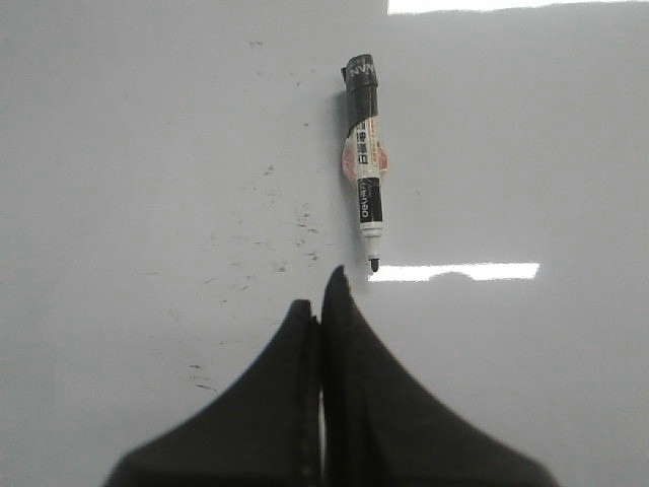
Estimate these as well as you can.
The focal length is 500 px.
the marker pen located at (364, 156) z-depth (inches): 12
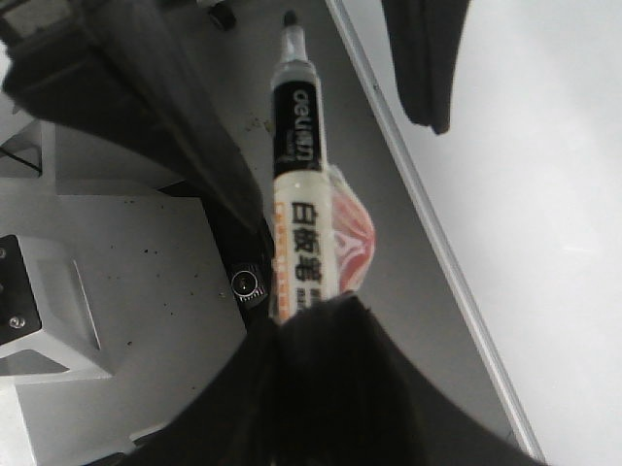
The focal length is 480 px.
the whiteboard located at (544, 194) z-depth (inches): 13
